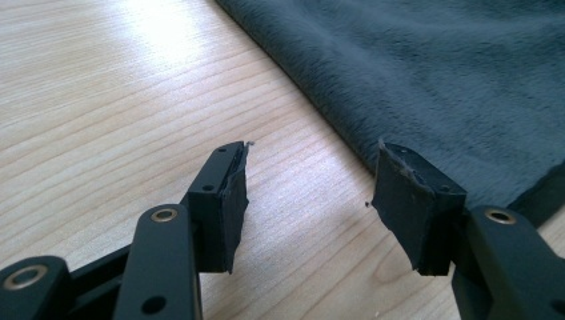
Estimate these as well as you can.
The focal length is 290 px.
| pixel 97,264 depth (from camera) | 6 cm |
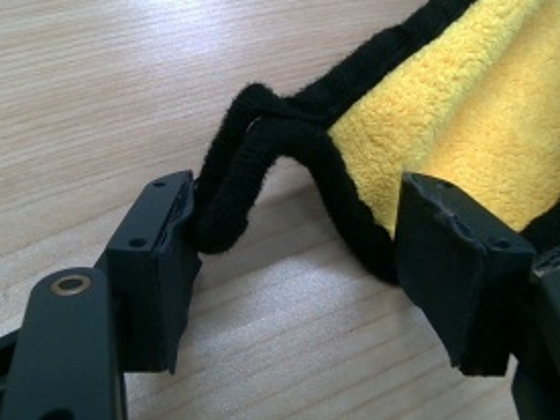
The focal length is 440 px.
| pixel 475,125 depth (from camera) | 12 cm |
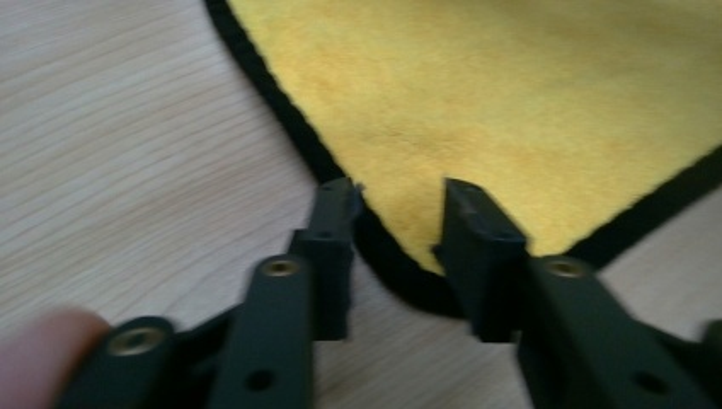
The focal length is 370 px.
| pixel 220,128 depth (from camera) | 13 cm |
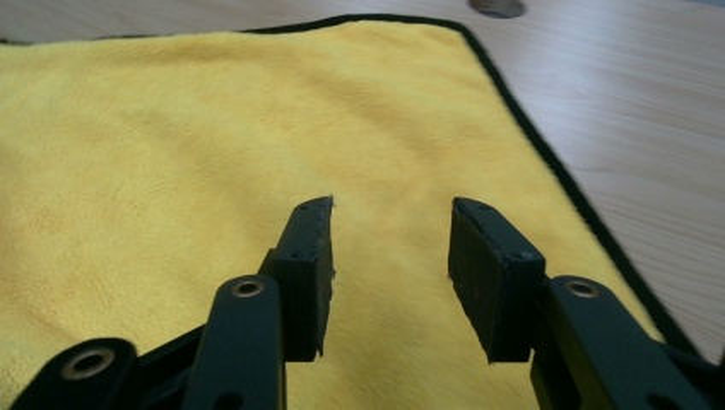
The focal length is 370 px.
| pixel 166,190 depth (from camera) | 19 cm |
